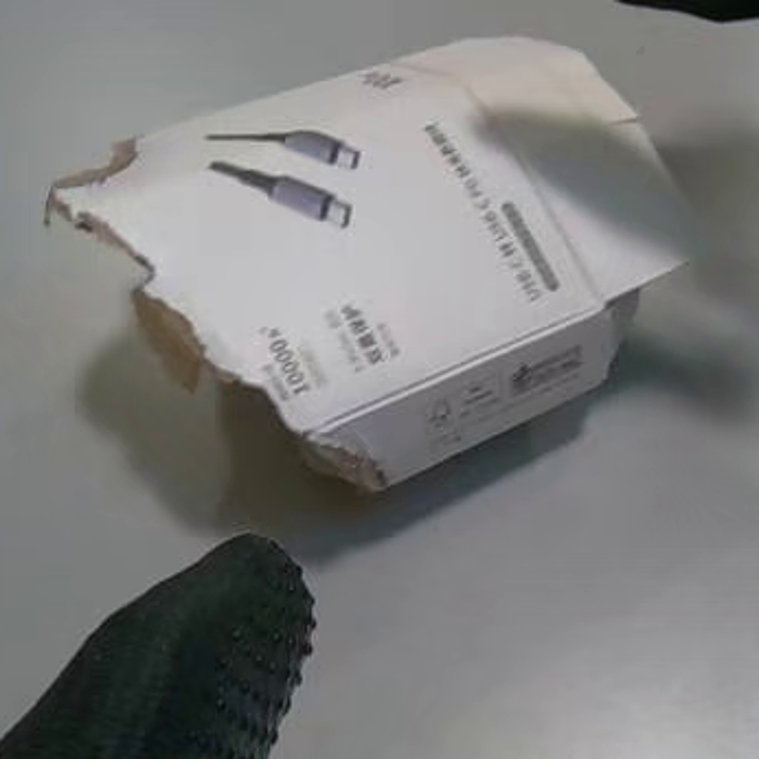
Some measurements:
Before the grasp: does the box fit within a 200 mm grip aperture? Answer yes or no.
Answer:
yes
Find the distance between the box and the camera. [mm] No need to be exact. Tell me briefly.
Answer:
Measured from the camera, the box is 175 mm away.
